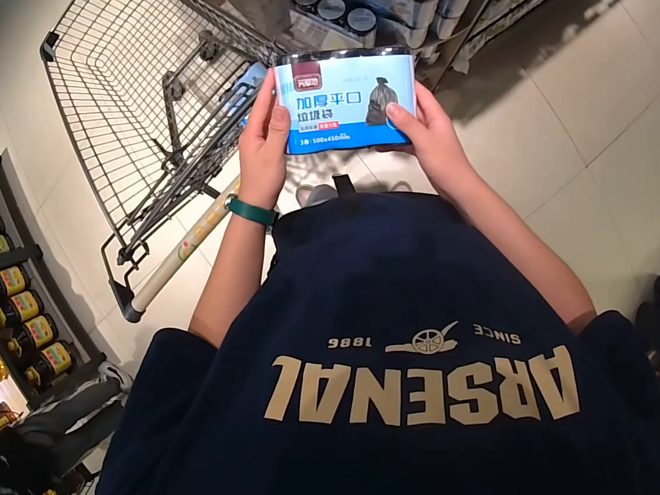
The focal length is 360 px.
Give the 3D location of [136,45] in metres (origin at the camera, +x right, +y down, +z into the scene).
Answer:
(-0.600, -0.625, 0.883)

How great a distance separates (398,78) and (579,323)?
34.4 cm

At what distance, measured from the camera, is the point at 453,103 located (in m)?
1.21

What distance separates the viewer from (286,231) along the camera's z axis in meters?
0.55

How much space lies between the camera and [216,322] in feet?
1.27

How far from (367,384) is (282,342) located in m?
0.09

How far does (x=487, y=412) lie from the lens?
19.6cm

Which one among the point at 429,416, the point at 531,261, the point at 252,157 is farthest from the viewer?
the point at 252,157

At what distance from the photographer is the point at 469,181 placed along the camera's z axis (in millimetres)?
369

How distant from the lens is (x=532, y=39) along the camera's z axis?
1.07m

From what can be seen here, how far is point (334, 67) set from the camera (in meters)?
0.35

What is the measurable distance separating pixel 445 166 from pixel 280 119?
18.7 cm

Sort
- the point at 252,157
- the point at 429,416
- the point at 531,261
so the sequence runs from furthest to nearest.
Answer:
the point at 252,157 > the point at 531,261 > the point at 429,416

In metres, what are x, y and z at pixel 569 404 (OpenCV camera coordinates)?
(0.157, 0.105, 0.184)

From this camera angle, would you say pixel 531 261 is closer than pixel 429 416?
No

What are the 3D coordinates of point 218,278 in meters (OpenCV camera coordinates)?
(-0.127, 0.036, 0.403)

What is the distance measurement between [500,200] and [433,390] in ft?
0.79

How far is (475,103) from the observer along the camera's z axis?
1.21 meters

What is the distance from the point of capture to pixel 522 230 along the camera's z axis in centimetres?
35.5

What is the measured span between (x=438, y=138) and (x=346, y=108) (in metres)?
0.11

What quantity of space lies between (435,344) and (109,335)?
6.127ft
